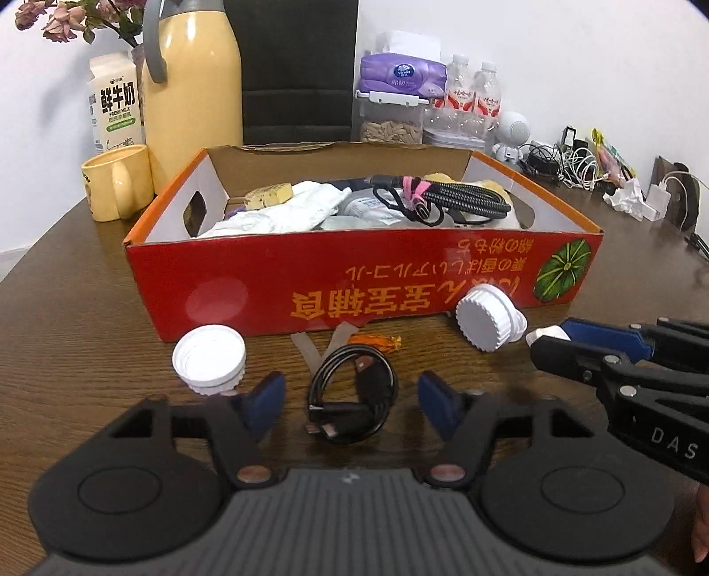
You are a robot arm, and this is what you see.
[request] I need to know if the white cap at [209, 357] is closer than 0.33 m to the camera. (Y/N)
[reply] Y
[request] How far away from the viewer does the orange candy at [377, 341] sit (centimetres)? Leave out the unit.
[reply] 18.5
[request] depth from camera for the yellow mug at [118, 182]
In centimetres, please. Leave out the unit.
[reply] 27.9
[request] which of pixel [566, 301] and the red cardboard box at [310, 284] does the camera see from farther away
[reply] pixel [566, 301]
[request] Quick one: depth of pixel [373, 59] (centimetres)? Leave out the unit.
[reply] 42.7
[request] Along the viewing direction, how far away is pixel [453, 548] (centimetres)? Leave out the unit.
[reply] 3.9
